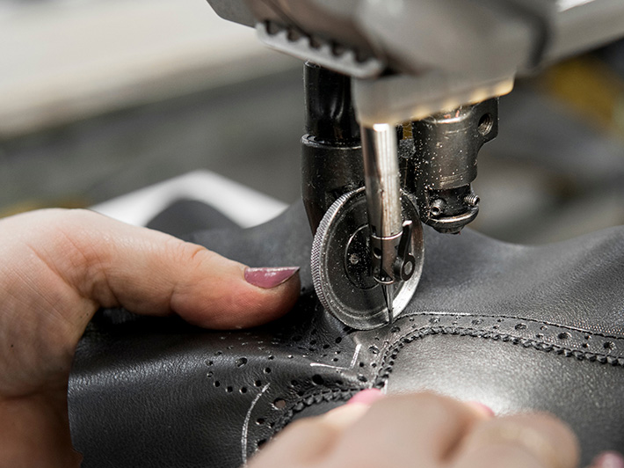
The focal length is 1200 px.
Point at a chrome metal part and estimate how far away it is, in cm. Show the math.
Position in the image: (383, 200)
Opposite edges: (380, 124), (388, 309)
Apparent span = sqrt((388 - 380)^2 + (309 - 124)^2) = 185 px
Physical span: about 4.5 cm
Distance from the camera = focal length * physical span / apparent span = 1200 * 4.5 / 185 = 29.2 cm
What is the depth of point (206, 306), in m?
0.33
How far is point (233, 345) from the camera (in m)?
0.32
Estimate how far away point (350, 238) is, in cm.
31.0
